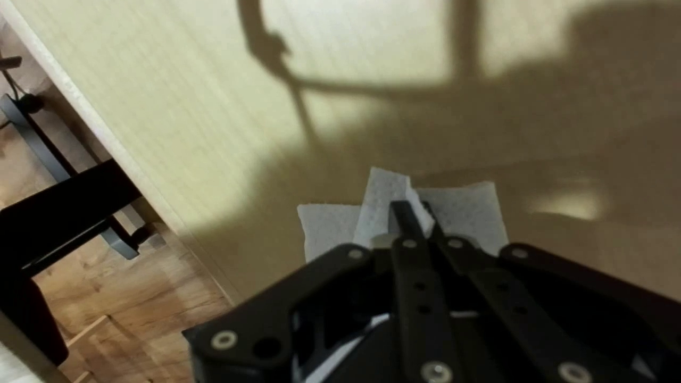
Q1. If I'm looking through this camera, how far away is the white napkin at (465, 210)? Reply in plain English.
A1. It's roughly 0.164 m from the lens.

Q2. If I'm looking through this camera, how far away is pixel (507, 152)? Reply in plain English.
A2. It's roughly 0.154 m from the lens.

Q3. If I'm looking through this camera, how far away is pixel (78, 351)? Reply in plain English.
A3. It's roughly 2.067 m from the lens.

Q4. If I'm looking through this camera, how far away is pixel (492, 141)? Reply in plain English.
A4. It's roughly 0.154 m from the lens.

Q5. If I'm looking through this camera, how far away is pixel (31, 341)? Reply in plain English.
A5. It's roughly 0.472 m from the lens.

